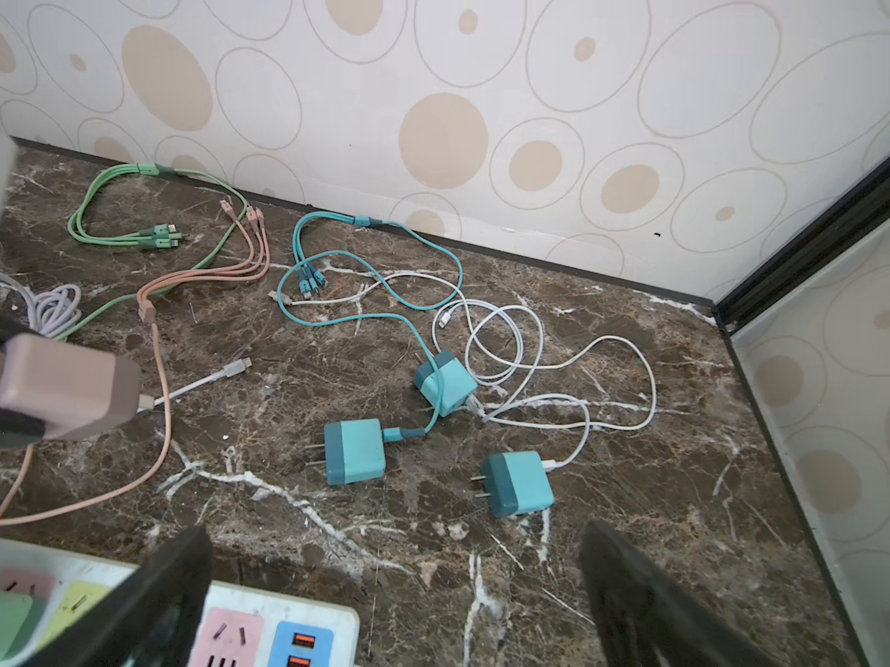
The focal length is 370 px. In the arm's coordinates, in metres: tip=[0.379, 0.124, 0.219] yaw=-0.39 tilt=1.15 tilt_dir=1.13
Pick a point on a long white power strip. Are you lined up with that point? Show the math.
Long white power strip: at (68, 580)
Going straight down, the gripper lands at: (360, 611)
Offset right in the picture: about -0.176 m
Offset up in the picture: about 0.012 m
Picture right, in the arm's axes = (cos(yaw), sin(yaw)) = (cos(-0.39), sin(-0.39)) = (0.925, -0.380)
Picture up, in the arm's axes = (-sin(yaw), cos(yaw)) = (0.380, 0.925)
Move = offset right * picture right + offset up * picture up = -0.176 * (0.925, -0.380) + 0.012 * (0.380, 0.925) = (-0.158, 0.078) m
Target = tip + move = (0.379, 0.124) + (-0.158, 0.078) = (0.221, 0.202) m
Length of the move = sqrt((-0.158)^2 + 0.078^2) = 0.176 m
Lined up (within 0.02 m)? 0.176 >= 0.02, so no
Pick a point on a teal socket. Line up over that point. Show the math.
Teal socket: at (517, 480)
Going straight down, the gripper lands at: (360, 611)
Offset right in the picture: about 0.117 m
Offset up in the picture: about 0.075 m
Picture right, in the arm's axes = (cos(yaw), sin(yaw)) = (cos(-0.39), sin(-0.39)) = (0.925, -0.380)
Picture up, in the arm's axes = (-sin(yaw), cos(yaw)) = (0.380, 0.925)
Move = offset right * picture right + offset up * picture up = 0.117 * (0.925, -0.380) + 0.075 * (0.380, 0.925) = (0.137, 0.025) m
Target = tip + move = (0.379, 0.124) + (0.137, 0.025) = (0.516, 0.149) m
Length of the move = sqrt(0.137^2 + 0.025^2) = 0.139 m
Already lined up (within 0.02 m)? 0.139 >= 0.02, so no
